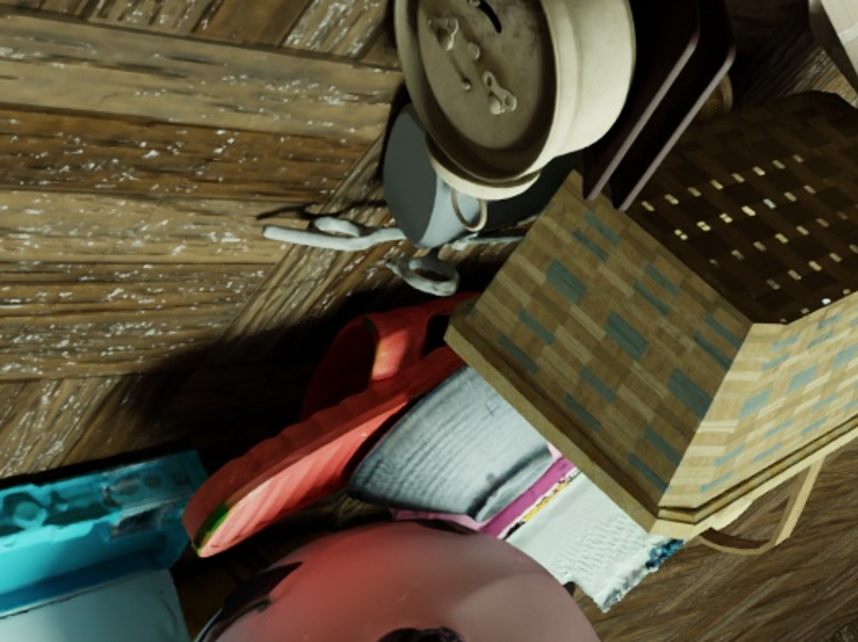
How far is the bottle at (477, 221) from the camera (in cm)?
66.4
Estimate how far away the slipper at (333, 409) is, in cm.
76.9
